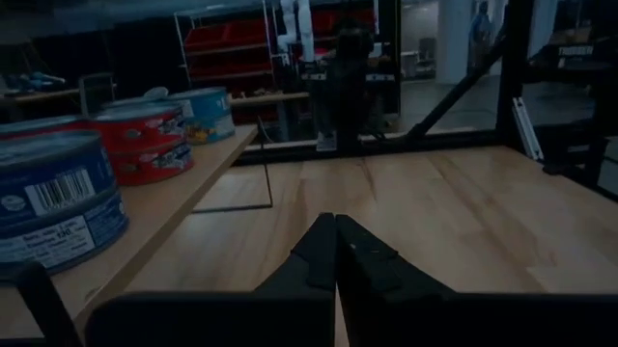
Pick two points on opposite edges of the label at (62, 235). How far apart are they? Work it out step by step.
Actual size ≈ 2.2 cm
Opposite edges: (57, 222), (72, 259)
Apparent size = √((72 − 57)² + (259 − 222)²) = 40 px
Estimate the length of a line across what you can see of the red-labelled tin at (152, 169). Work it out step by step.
Actual size ≈ 3.0 cm
Opposite edges: (149, 149), (155, 182)
Apparent size = √((155 − 149)² + (182 − 149)²) = 34 px
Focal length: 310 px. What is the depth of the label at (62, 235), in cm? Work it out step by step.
Distance = focal length × actual size / apparent size = 310 × 2.2 / 40 = 17.1 cm
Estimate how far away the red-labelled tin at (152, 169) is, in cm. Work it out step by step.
Distance = focal length × actual size / apparent size = 310 × 3.0 / 34 = 27.4 cm
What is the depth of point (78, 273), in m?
0.17
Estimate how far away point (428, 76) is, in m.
4.40
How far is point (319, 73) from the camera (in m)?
0.58
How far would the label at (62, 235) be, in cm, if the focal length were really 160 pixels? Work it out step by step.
Distance = focal length × actual size / apparent size = 160 × 2.2 / 40 = 8.8 cm
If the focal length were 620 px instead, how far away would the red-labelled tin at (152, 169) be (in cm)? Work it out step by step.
Distance = focal length × actual size / apparent size = 620 × 3.0 / 34 = 54.7 cm
